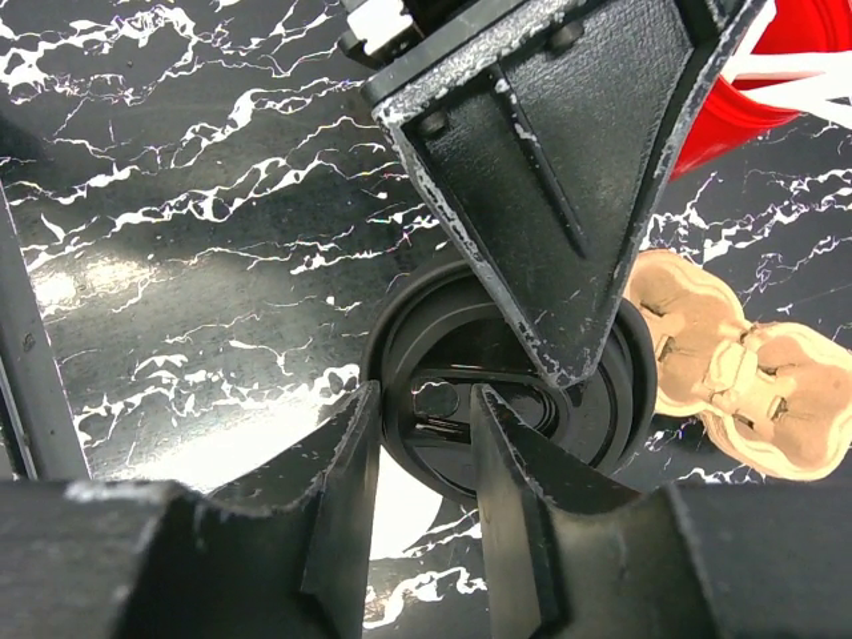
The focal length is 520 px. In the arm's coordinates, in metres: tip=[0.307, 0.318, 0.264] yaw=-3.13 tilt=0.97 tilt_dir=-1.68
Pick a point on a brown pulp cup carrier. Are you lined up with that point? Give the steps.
Brown pulp cup carrier: at (767, 386)
Going straight down, the gripper lands at: (422, 392)
Error right in the image ≈ 0.313 m
Error up in the image ≈ -0.008 m
Image right, in the arm's axes = (cos(yaw), sin(yaw)) = (cos(-3.13), sin(-3.13)) = (-1.000, -0.012)
Image up, in the arm's axes = (-sin(yaw), cos(yaw)) = (0.012, -1.000)
Move = error right × image right + error up × image up = 0.313 × (-1.000, -0.012) + (-0.008) × (0.012, -1.000) = (-0.313, 0.004) m
New position = tip + move = (0.307, 0.318) + (-0.313, 0.004) = (-0.006, 0.322) m
Length of the move = √((-0.313)² + 0.004²) = 0.313 m
Lined up (within 0.02 m)? 0.313 ≥ 0.02, so no
